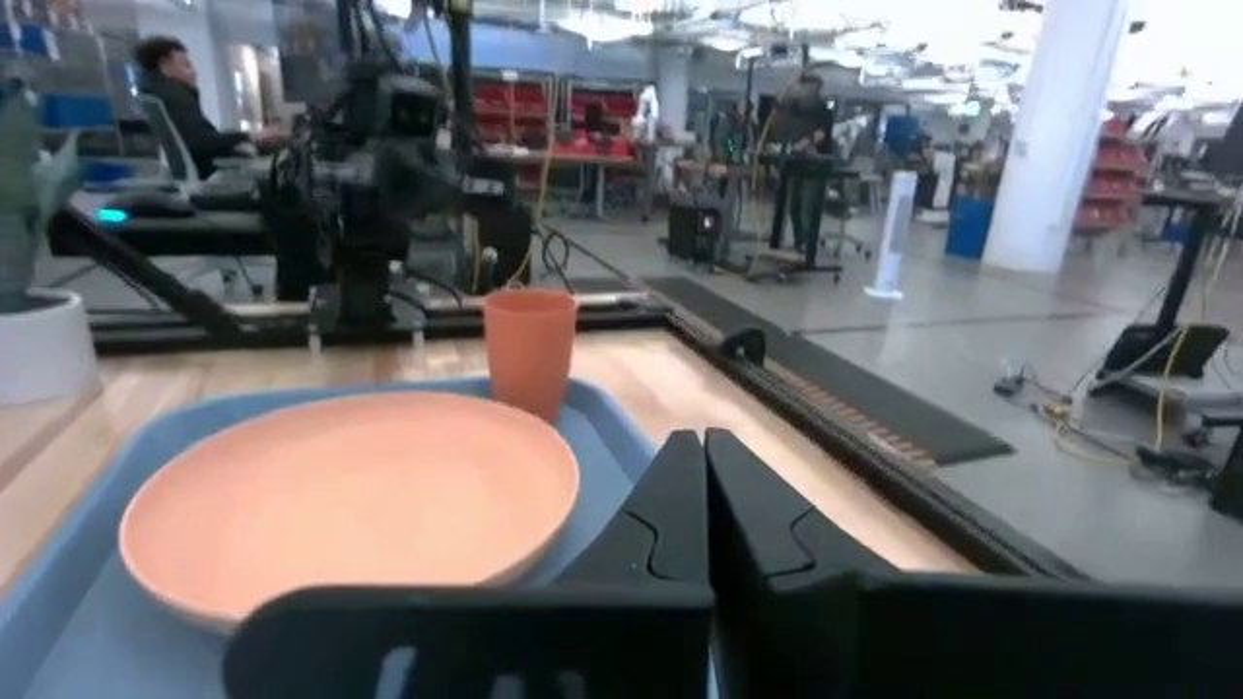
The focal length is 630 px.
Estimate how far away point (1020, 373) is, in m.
3.315
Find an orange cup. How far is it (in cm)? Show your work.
Location: (529, 313)
Edge pixels: (488, 356), (571, 356)
Size in pixels = 571 - 488 = 83 px
Real size: about 7.4 cm
Depth = focal length * real size / size in pixels = 630 * 7.4 / 83 = 56.2 cm
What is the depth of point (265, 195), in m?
1.050
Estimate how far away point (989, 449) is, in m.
2.574
